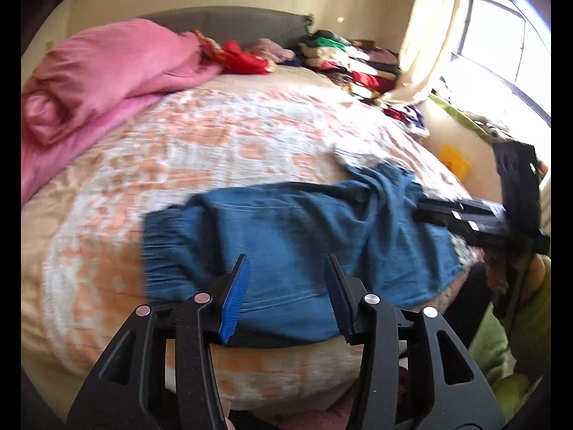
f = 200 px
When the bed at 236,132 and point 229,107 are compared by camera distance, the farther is point 229,107.
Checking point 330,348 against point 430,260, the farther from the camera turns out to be point 430,260.
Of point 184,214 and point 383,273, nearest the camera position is point 184,214.
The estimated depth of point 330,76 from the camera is 143.1 cm.
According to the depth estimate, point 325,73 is 144.5 cm from the camera.
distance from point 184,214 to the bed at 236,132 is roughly 26.2 cm
